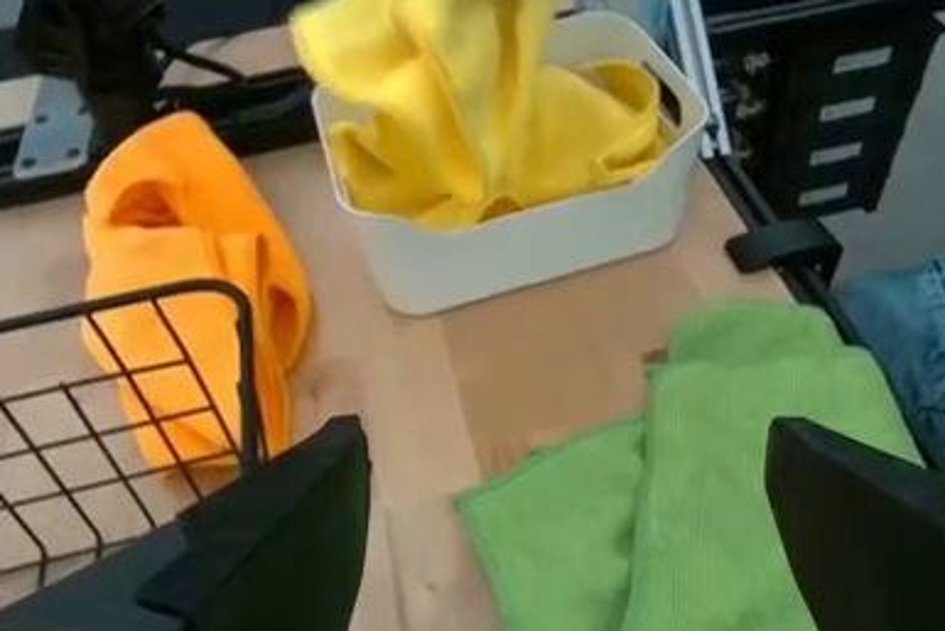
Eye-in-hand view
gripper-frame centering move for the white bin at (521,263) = 0.1 cm to the right; 5.9 cm down
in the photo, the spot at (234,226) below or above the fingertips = above
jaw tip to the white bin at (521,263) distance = 32.8 cm
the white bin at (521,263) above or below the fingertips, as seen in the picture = above
